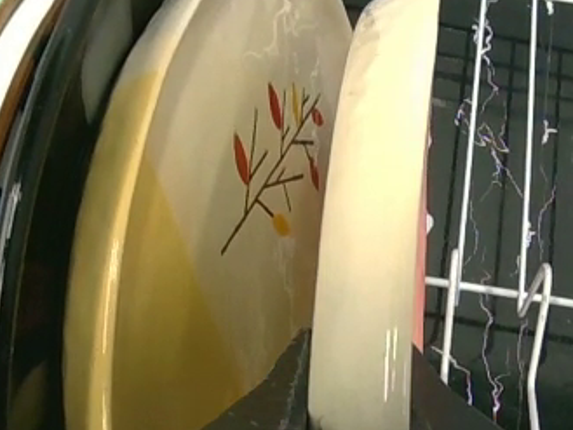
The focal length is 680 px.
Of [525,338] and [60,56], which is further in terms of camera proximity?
[525,338]

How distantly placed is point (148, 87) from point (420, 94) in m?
0.050

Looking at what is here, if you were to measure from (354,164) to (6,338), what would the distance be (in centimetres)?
5.9

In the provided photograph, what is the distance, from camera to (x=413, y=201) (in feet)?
0.316

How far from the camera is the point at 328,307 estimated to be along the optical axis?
0.094 m

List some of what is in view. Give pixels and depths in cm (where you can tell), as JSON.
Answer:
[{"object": "leaf motif", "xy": [241, 161]}, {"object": "cream plate", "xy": [387, 183], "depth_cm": 9.8}]

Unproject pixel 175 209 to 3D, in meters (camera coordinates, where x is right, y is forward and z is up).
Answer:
(-0.021, 0.135, 0.001)

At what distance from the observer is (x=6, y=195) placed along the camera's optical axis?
111 mm

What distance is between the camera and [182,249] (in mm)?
137

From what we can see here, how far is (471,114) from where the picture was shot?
372 mm

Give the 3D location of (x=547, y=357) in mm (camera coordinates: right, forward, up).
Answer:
(124, 308, -67)

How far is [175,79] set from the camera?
0.132 metres

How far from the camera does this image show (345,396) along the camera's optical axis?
8.8 centimetres

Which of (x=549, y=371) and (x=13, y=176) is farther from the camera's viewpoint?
(x=549, y=371)

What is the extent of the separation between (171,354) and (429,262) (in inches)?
8.60

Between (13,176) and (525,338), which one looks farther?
(525,338)

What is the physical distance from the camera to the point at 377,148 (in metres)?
0.101

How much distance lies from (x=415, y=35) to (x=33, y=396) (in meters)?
0.086
